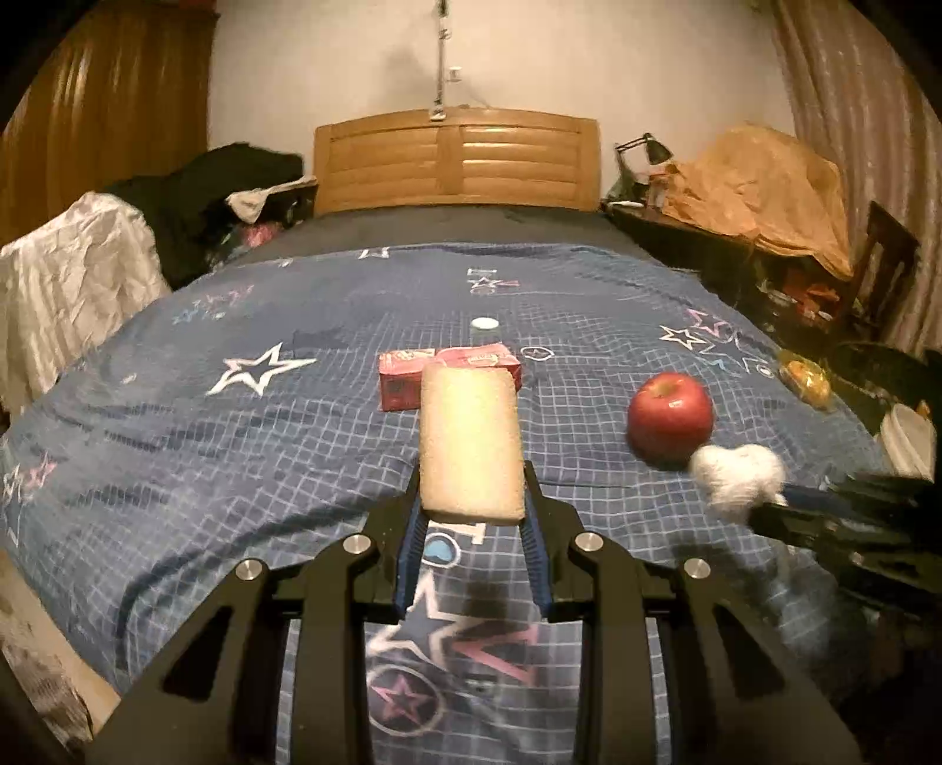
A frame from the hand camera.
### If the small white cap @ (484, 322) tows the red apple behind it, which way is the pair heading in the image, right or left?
Left

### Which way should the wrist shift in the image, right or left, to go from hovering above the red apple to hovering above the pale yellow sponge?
Left

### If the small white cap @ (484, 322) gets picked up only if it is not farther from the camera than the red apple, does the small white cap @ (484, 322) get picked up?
No

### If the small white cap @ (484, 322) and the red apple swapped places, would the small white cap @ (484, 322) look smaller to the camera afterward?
No

